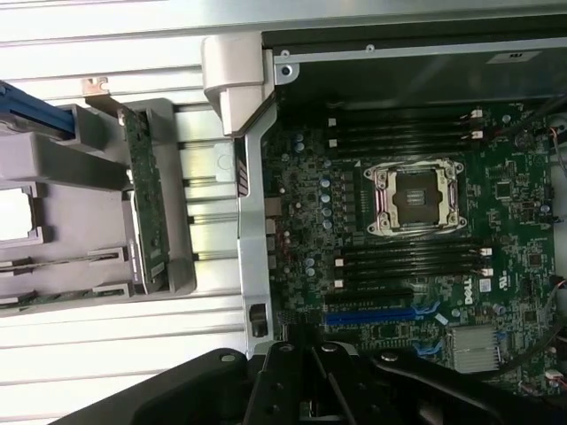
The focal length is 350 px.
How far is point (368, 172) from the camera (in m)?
0.350
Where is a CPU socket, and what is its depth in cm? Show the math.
Location: (416, 197)
Edge pixels: (376, 200), (457, 196)
Size in the image = sqrt((457 - 376)^2 + (200 - 196)^2) = 81 px
True size: about 8.3 cm
Depth = focal length * true size / size in the image = 350 * 8.3 / 81 = 35.9 cm
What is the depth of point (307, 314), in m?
0.355
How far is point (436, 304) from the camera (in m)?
0.345
